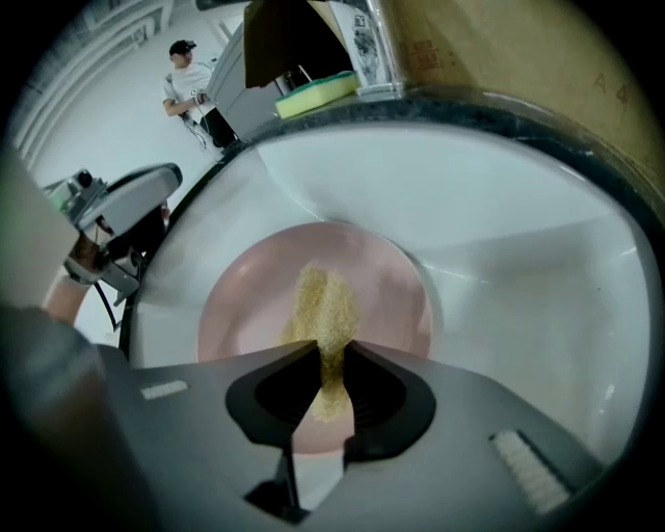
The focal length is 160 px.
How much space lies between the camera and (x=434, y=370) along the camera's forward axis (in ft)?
0.183

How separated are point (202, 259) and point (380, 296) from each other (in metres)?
0.274

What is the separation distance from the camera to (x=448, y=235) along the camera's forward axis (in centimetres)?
11.7

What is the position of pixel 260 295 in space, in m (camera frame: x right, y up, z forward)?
(-0.100, -0.043, 0.201)

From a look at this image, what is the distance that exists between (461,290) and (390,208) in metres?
0.101

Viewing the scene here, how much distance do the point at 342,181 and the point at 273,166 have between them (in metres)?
0.140

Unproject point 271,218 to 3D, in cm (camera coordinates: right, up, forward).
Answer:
(-10.5, 7.7, 24.9)

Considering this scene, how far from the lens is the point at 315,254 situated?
0.703 ft

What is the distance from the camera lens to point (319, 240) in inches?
8.49

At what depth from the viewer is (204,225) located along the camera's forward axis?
208 millimetres

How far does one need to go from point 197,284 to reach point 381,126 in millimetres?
312

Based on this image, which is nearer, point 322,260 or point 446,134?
point 446,134

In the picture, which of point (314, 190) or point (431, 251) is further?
point (314, 190)

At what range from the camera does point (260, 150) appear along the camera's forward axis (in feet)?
0.692

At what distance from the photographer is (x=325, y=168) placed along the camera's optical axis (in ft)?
0.529

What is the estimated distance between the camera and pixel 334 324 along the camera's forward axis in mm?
98

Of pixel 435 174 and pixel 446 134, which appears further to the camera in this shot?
pixel 435 174

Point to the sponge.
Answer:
(320, 308)

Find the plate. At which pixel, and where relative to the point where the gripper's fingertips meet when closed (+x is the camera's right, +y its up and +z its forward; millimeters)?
[390,297], offset (66, 18, 50)
